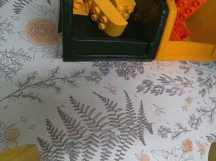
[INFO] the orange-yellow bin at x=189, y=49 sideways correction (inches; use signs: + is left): -3.8
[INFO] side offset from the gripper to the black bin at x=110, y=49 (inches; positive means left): 0.6
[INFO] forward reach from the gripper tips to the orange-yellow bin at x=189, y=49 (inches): 7.0
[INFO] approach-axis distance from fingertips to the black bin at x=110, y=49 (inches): 5.1
